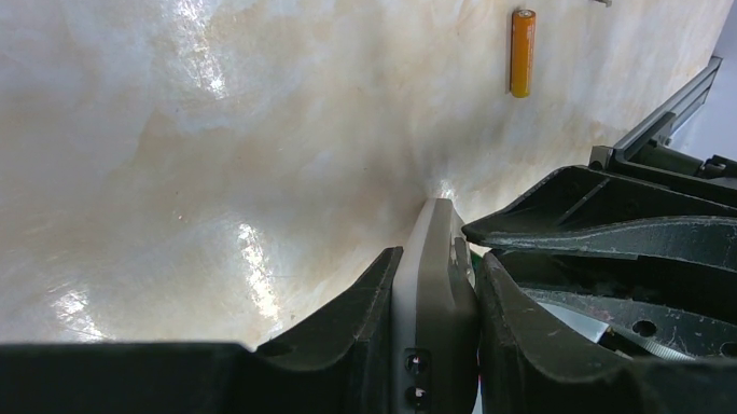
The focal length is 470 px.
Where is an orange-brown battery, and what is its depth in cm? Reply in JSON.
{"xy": [522, 17], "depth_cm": 21.2}
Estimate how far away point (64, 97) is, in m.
0.10
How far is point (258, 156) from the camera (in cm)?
14.2
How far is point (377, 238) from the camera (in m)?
0.21
